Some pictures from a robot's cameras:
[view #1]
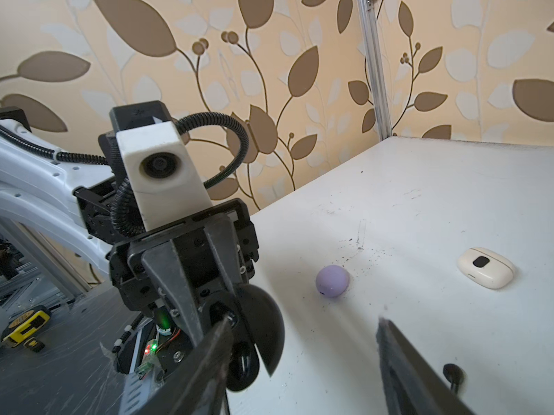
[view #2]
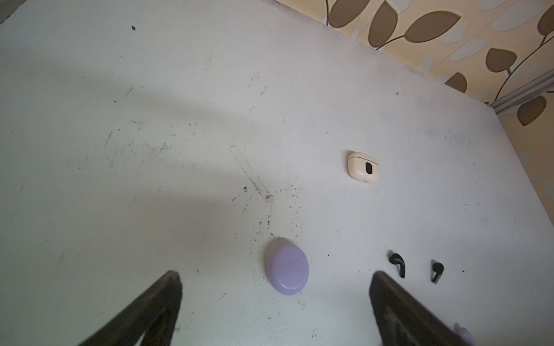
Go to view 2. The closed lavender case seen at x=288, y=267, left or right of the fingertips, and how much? The lateral shift required before the jaws line up with the closed lavender case seen at x=288, y=267 is 1.4 cm to the right.
